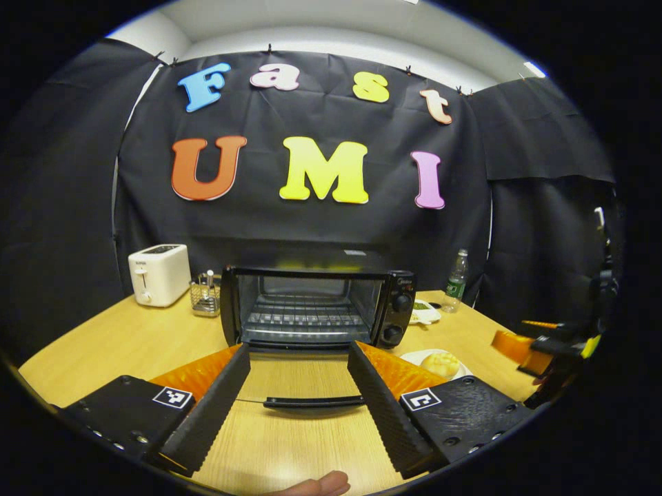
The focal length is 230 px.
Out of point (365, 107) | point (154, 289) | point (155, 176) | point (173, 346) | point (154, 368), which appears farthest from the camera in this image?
point (365, 107)

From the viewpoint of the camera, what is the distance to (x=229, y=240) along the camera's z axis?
2.279 feet

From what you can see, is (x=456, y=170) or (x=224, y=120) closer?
(x=224, y=120)

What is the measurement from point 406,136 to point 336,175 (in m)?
0.389

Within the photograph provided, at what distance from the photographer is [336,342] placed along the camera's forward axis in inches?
13.60

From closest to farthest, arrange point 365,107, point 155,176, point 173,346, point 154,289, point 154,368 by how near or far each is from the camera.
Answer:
1. point 154,368
2. point 173,346
3. point 154,289
4. point 155,176
5. point 365,107

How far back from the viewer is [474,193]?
2.641 ft

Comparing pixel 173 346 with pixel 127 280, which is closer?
pixel 173 346

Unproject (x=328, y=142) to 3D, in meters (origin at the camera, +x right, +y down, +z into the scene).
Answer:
(0.002, -0.449, 0.738)

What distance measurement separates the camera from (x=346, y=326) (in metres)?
0.387

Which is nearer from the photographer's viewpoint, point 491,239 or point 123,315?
point 123,315

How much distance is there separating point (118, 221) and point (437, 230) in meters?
1.293

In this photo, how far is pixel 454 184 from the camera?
826 millimetres

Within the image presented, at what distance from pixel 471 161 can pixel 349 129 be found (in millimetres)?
577

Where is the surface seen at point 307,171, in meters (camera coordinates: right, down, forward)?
(-0.075, -0.306, 0.727)

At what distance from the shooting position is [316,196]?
0.743 m

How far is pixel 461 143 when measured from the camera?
78.1cm

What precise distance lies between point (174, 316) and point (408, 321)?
19.24 inches

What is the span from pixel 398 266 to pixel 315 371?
1.995ft

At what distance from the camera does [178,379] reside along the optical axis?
68 millimetres

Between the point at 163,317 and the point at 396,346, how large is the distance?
505 mm

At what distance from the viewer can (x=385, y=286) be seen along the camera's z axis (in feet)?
1.101

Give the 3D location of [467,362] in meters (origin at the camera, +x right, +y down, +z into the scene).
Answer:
(0.270, 0.240, 0.304)
